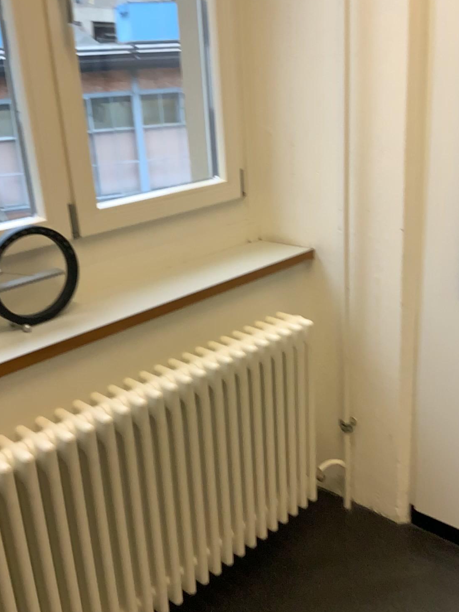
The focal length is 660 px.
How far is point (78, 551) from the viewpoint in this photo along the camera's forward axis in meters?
1.46

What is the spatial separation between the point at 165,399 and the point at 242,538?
63 cm

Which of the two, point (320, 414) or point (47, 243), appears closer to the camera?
point (47, 243)

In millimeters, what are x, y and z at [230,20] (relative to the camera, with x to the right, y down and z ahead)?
(3, -847, 1956)

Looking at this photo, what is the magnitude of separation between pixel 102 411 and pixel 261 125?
1.04 m

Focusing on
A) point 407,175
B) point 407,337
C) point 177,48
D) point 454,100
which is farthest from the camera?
point 177,48

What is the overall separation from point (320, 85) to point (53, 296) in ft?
3.02

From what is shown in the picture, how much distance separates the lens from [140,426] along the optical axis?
1.53 meters

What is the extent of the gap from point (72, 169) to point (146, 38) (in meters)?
0.82

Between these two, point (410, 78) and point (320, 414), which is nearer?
point (410, 78)

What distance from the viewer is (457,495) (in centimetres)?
196

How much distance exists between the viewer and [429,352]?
1.88 m

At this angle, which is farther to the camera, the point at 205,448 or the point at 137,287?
the point at 137,287

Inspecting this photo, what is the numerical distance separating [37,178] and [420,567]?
151cm

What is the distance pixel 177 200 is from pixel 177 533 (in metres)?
0.92

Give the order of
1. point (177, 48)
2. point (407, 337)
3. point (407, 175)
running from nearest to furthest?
1. point (407, 175)
2. point (407, 337)
3. point (177, 48)

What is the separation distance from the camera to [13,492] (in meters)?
1.32

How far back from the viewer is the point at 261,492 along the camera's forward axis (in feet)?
6.33

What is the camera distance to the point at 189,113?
216 centimetres

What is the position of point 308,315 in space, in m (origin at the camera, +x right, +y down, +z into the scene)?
(0.25, 0.03, 2.07)

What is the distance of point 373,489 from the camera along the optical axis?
2.16 metres

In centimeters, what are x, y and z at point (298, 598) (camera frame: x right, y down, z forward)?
(19, 81, 186)

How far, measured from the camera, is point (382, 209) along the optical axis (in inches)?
71.8
